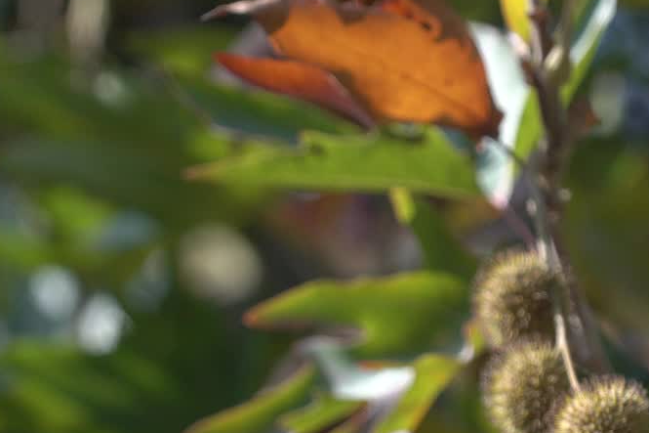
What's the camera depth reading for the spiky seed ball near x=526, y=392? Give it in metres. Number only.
0.465
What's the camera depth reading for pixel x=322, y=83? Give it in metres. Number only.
0.461
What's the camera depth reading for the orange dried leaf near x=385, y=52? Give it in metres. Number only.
0.446
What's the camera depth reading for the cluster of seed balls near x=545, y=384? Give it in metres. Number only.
0.464
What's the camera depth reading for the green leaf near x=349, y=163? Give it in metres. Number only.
0.477
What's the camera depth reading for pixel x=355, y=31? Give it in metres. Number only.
0.441
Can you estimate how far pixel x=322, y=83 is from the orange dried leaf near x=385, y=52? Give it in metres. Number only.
0.022
